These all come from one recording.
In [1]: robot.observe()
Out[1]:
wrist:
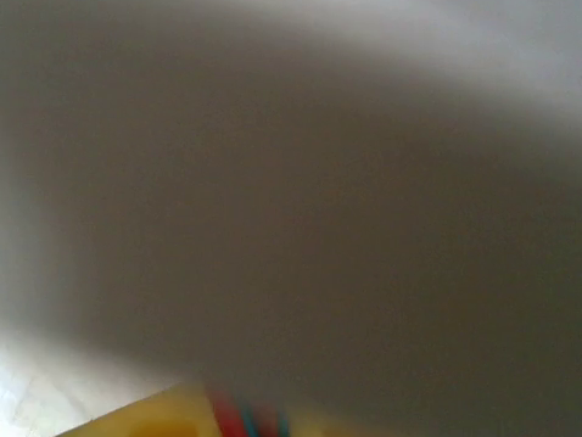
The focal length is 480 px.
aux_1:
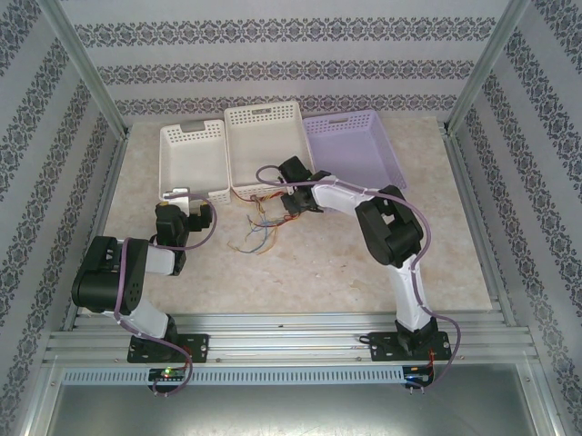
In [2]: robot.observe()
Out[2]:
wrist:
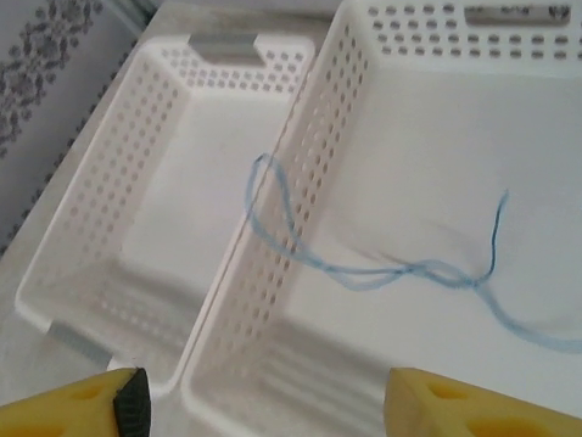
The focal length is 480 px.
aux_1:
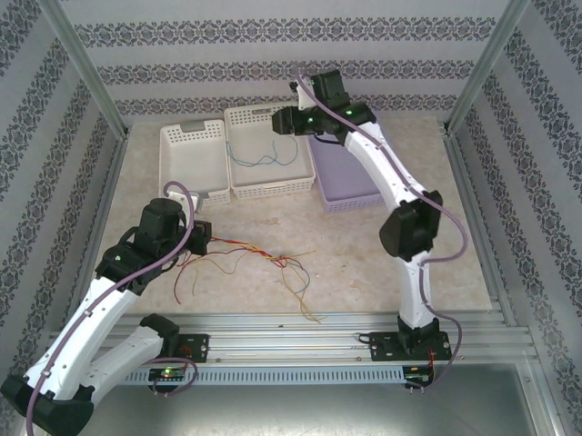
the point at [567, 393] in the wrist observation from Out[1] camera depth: 103 mm
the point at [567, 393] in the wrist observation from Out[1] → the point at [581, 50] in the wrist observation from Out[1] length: 71 mm
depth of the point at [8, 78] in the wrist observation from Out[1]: 89 mm
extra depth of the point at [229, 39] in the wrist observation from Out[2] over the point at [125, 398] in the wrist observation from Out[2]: 346 mm
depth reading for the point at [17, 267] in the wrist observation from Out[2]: 566 mm
